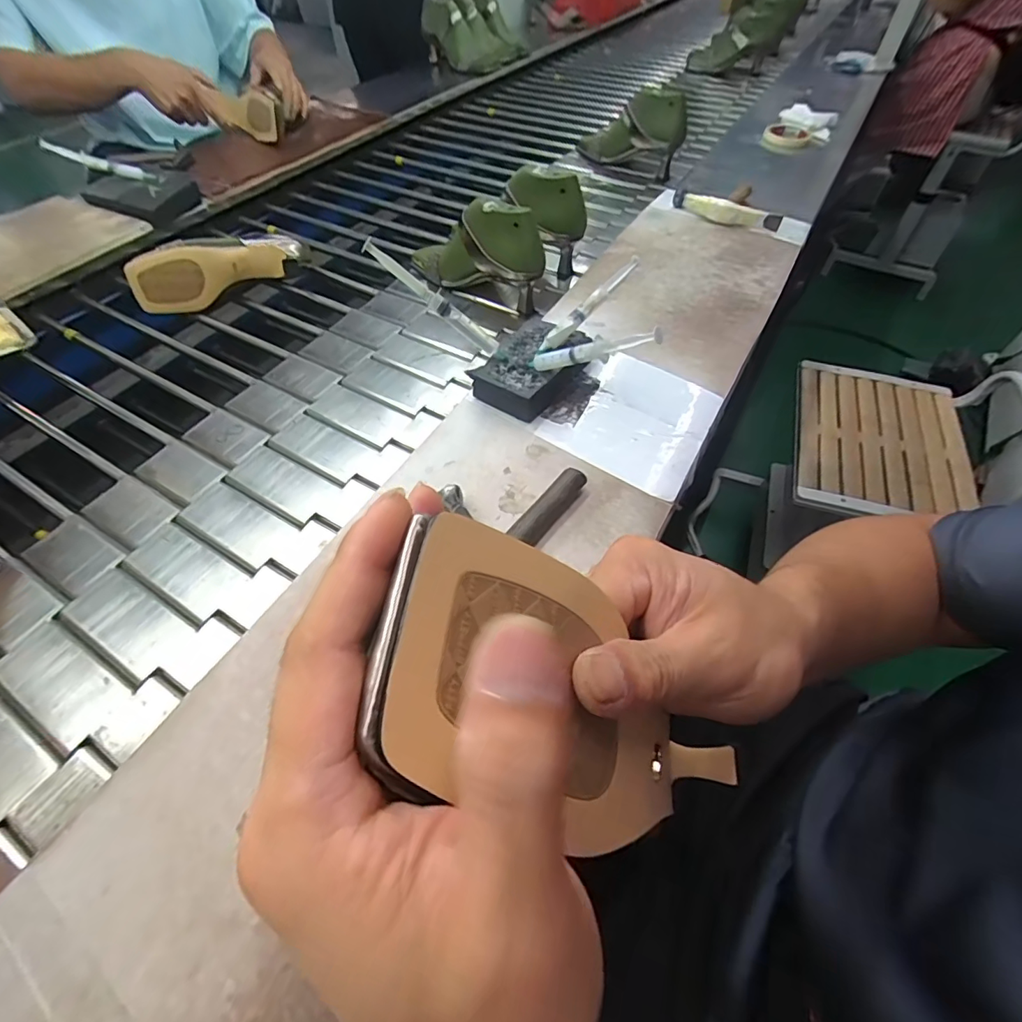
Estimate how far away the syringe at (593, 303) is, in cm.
53.2
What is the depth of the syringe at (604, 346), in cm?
47.0
